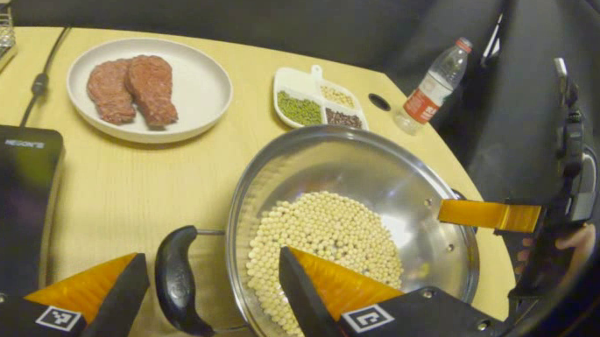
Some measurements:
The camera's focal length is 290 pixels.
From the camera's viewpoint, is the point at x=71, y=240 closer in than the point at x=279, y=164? Yes
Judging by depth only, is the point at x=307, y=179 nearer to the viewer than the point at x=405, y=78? Yes
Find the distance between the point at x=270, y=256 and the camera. 24.7 cm
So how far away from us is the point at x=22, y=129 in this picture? 14.4 cm
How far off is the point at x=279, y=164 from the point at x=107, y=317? 20.6 cm
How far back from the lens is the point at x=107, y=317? 7.9 cm
